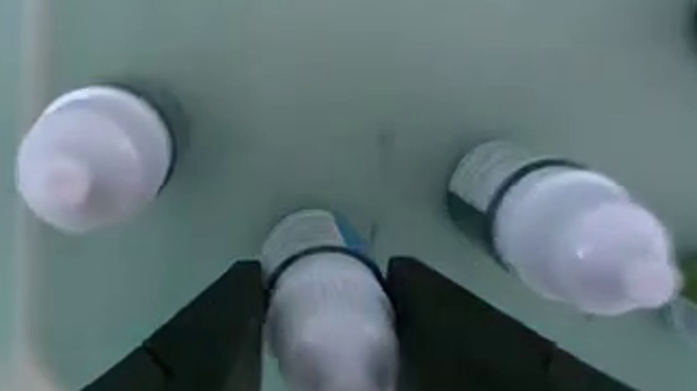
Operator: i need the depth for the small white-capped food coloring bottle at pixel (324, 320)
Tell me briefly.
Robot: It's 0.081 meters away.
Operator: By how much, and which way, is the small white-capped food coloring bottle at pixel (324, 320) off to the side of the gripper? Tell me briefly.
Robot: Probably 0.003 meters left.
